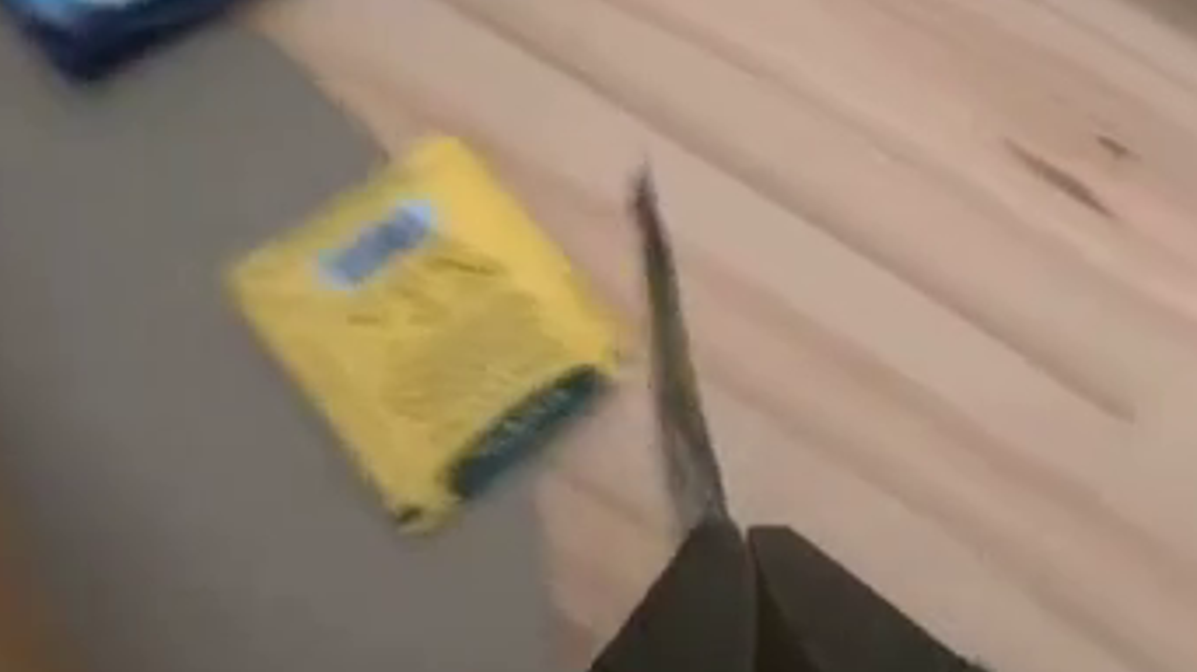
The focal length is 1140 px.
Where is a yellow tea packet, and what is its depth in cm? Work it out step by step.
Location: (418, 302)
Edge pixels: (341, 199), (526, 449)
Span in pixels = sqrt((526 - 341)^2 + (449 - 199)^2) = 311 px
Physical span ≈ 7.4 cm
Depth = focal length * physical span / span in pixels = 1140 * 7.4 / 311 = 27.1 cm
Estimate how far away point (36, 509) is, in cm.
24.3
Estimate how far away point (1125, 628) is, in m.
0.264
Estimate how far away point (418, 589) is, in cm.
24.7
